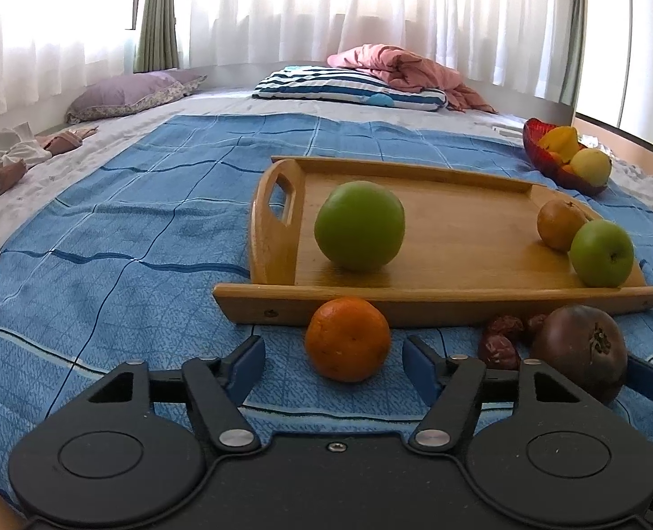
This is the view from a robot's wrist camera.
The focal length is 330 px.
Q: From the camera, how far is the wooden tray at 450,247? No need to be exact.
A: That's 27 cm.
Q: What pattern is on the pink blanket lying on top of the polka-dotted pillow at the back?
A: The pillow under the plain-looking pink blanket is striped, not polka-dotted.
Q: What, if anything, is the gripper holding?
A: The gripper doesn't appear to be holding anything.
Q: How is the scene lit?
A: Bright daylight through curtained windows
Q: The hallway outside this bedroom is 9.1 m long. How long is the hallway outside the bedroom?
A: 9.1 m
